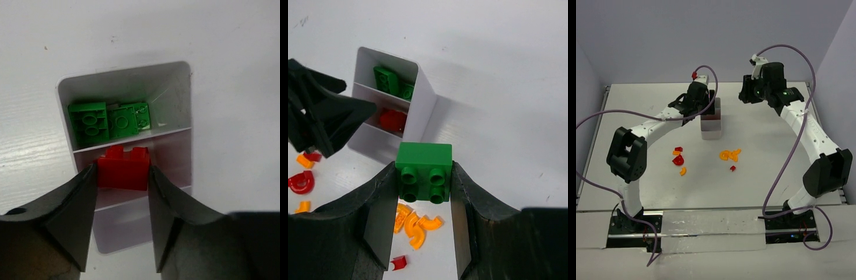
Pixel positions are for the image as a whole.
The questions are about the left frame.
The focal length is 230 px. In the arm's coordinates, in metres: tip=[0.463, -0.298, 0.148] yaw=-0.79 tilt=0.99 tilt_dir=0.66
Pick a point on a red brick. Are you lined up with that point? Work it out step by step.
Red brick: at (123, 171)
Going straight down, the gripper lands at: (122, 168)
Gap right in the image ≈ -0.001 m
Gap up in the image ≈ -0.002 m
Image right, in the arm's axes = (cos(yaw), sin(yaw)) = (cos(-0.79), sin(-0.79)) = (0.704, -0.710)
Image up, in the arm's axes = (-sin(yaw), cos(yaw)) = (0.710, 0.704)
Move = gap right × image right + gap up × image up = -0.001 × (0.704, -0.710) + (-0.002) × (0.710, 0.704) = (-0.002, -0.001) m
Target = tip + move = (0.463, -0.298) + (-0.002, -0.001) = (0.461, -0.299) m
Length of the move = √((-0.002)² + (-0.001)²) = 0.002 m
Lined up (within 0.02 m)? 0.002 < 0.02, so yes
